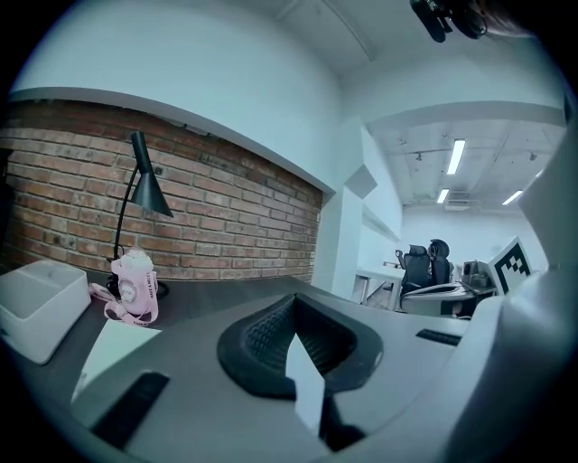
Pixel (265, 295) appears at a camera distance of 0.548 m.
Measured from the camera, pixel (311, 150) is 0.804 m away.
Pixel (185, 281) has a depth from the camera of 0.483 m.
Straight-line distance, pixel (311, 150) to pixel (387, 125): 0.880 m.
